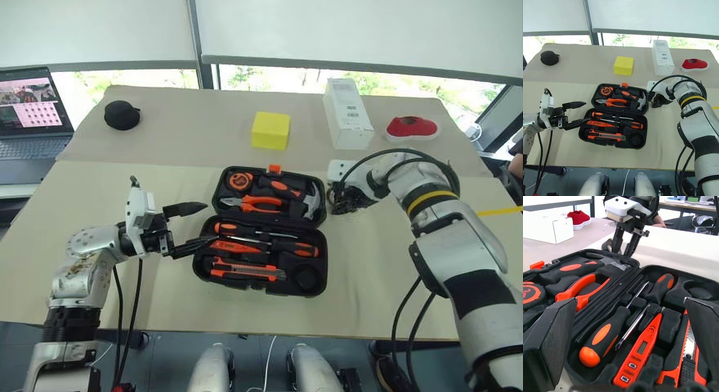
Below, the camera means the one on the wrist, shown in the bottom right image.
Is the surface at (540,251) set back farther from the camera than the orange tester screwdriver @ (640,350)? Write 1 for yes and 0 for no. 1
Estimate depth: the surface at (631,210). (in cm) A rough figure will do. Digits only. 26
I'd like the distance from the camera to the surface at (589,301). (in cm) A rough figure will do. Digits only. 21
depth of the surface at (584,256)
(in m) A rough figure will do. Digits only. 0.35
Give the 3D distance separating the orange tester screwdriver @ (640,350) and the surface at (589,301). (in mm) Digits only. 91
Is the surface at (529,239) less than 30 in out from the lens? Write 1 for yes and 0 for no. 1
